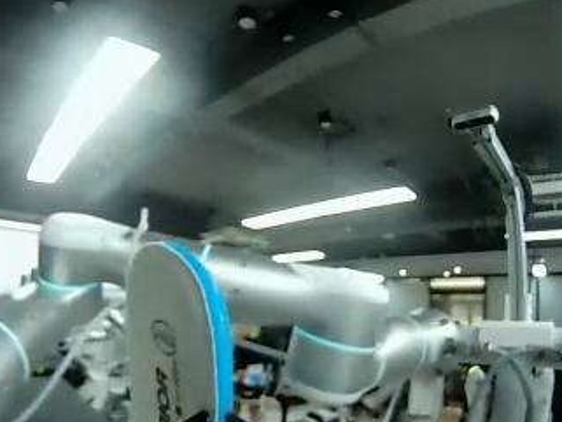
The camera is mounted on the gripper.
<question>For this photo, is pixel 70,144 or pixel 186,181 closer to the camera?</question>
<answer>Pixel 70,144.</answer>
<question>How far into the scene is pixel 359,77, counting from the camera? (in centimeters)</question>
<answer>About 276 centimetres.</answer>
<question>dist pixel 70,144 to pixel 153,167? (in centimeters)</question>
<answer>About 193 centimetres.</answer>
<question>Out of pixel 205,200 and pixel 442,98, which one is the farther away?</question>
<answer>Pixel 205,200.</answer>
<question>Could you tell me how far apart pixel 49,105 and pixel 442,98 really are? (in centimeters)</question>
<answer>About 339 centimetres.</answer>
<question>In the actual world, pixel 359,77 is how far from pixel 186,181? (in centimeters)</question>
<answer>About 254 centimetres.</answer>
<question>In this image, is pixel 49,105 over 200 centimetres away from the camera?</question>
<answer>Yep.</answer>
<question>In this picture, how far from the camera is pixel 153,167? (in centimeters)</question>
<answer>About 407 centimetres.</answer>
